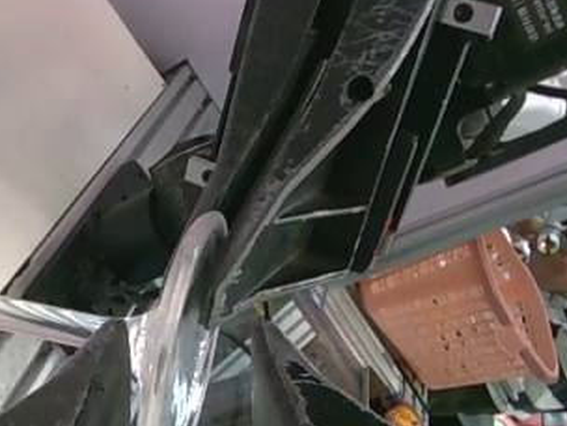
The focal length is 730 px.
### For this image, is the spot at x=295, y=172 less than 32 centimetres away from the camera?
yes

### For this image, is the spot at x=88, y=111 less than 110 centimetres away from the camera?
yes

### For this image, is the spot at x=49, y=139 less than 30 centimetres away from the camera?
no

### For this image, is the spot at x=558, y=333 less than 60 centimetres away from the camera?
no

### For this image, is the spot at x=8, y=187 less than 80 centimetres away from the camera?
yes

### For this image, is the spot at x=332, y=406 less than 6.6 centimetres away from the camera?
no

